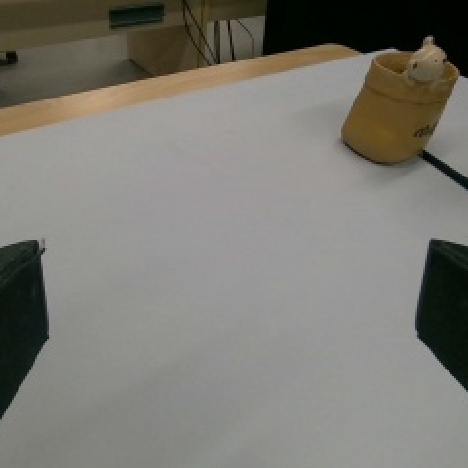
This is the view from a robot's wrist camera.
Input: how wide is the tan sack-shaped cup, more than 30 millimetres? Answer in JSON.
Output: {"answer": true}
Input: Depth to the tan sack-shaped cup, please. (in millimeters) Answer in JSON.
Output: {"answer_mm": 362}
